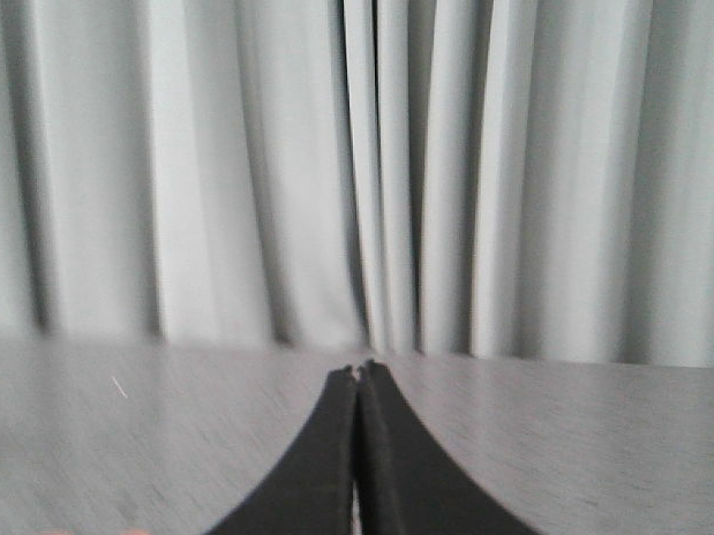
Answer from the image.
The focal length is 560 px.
depth at pixel <531, 515> = 340mm.
pixel <630, 525> camera depth = 332mm.
camera-to-pixel <703, 399> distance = 513mm.
distance from pixel <531, 515> to pixel <630, 525> = 56mm.
pixel <299, 209> camera range = 664mm.
depth at pixel <51, 158> = 641mm.
